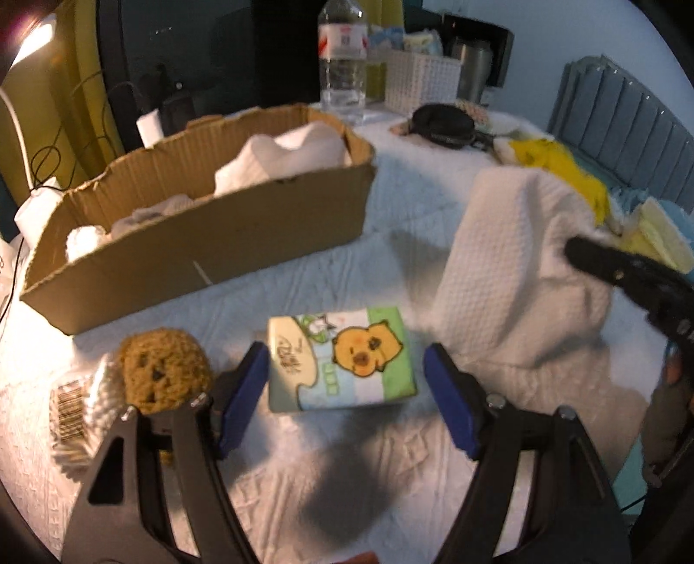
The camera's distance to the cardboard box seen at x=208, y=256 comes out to 138 millimetres.
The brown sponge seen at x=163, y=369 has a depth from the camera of 97 millimetres.
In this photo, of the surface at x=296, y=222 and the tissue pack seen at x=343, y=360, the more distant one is the surface at x=296, y=222.
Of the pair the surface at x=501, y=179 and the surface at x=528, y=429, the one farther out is the surface at x=501, y=179.
